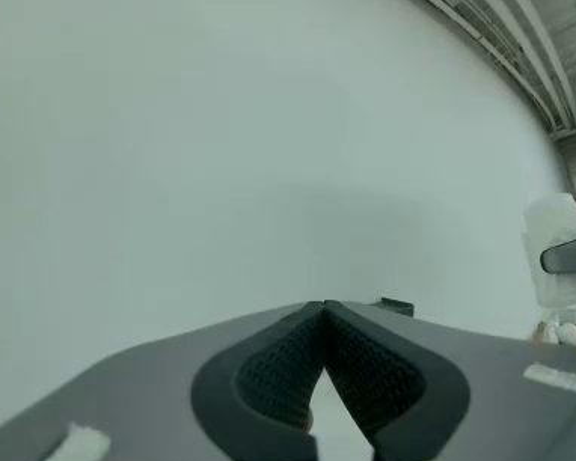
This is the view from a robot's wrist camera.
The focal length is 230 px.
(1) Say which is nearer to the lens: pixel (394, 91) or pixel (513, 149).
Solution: pixel (394, 91)
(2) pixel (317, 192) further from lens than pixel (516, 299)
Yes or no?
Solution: no
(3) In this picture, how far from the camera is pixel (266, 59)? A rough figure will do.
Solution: ~39 centimetres
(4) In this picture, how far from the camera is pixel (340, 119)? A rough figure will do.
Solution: ~43 centimetres
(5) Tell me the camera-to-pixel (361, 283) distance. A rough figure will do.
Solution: ~42 centimetres
